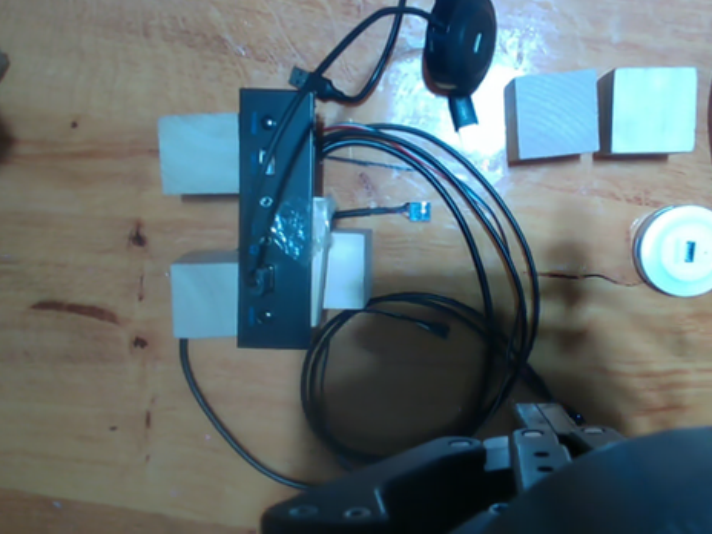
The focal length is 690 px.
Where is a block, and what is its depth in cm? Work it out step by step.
Pixel: (551, 98)
Edges: (548, 73), (556, 157)
Apparent size = sqrt((556 - 548)^2 + (157 - 73)^2) = 84 px
Real size ≈ 5.0 cm
Depth = focal length * real size / apparent size = 690 * 5.0 / 84 = 41.1 cm
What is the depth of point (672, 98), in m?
0.413
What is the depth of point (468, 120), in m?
0.458
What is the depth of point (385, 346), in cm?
48.5
